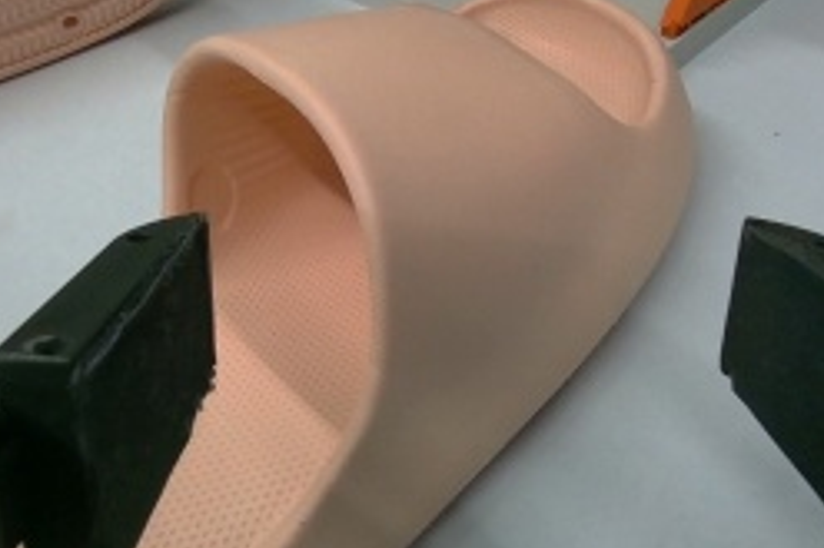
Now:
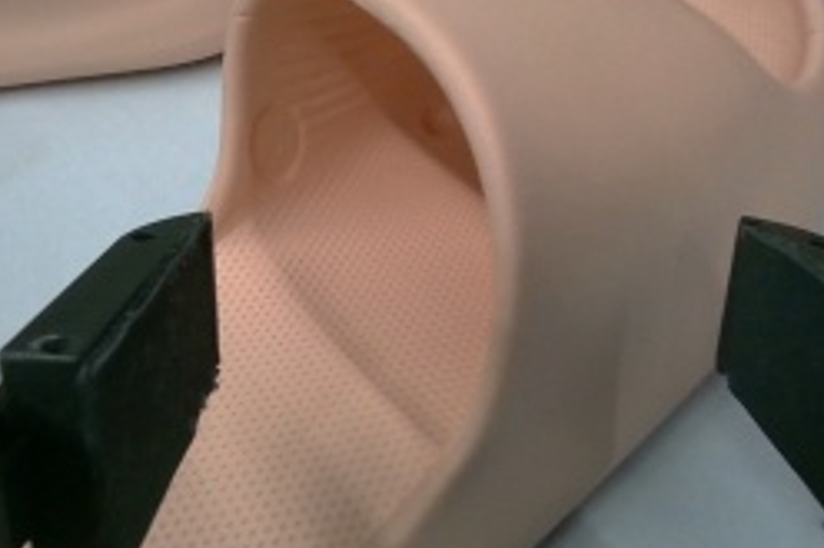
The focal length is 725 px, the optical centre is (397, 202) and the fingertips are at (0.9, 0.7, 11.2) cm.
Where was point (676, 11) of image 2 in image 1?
[527, 71]
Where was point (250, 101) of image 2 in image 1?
[186, 164]
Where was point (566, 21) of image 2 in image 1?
[429, 84]
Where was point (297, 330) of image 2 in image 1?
[234, 355]
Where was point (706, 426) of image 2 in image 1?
[587, 412]
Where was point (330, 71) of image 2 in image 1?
[256, 136]
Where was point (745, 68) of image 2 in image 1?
[588, 113]
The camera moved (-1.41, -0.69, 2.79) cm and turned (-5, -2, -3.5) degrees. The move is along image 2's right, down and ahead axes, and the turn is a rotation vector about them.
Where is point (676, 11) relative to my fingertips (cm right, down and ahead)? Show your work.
Match in image 1: (527, 71)
Lens distortion: small
With the camera's turn undone = (527, 71) rotated by (5, 2, 3.5) degrees = (566, 13)
Parallax in x = 566 - 676 = -110 px
Pixels from centre = 566 - 397 = 169 px
Depth = (focal length · move right - pixels from centre · move ahead) / parallax = (725 · (-1.41) - 169 · 2.79) / (-110) = (-1022.25 - 471.51) / (-110) = -1493.76 / (-110) = 13.6 cm
Right of the camera = (x - centre x) · depth / focal length = (676 - 397) · 13.6 / 725 = 5.2 cm
Down from the camera = (y - centre y) · depth / focal length = (11 - 202) · 13.6 / 725 = -3.6 cm
Offset = (right, down, depth) - fingertips = (5.2, -3.6, 13.6) - (0.9, 0.7, 11.2) = (4.3, -4.3, 2.4) cm
Between the fingers? no
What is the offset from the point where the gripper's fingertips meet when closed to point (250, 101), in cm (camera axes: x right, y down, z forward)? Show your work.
Match in image 1: (186, 164)
Lens distortion: small
With the camera's turn undone = (186, 164) rotated by (5, 2, 3.5) degrees = (216, 89)
Parallax in x = 216 - 250 = -34 px
Pixels from centre = 216 - 397 = -181 px
Depth = (focal length · move right - pixels from centre · move ahead) / parallax = (725 · (-1.41) - (-181) · 2.79) / (-34) = (-1022.25 - (-504.99)) / (-34) = -517.26 / (-34) = 15.2 cm
Right of the camera = (x - centre x) · depth / focal length = (250 - 397) · 15.2 / 725 = -3.1 cm
Down from the camera = (y - centre y) · depth / focal length = (101 - 202) · 15.2 / 725 = -2.1 cm
Offset = (right, down, depth) - fingertips = (-3.1, -2.1, 15.2) - (0.9, 0.7, 11.2) = (-4.0, -2.8, 4.0) cm
Between the fingers? no
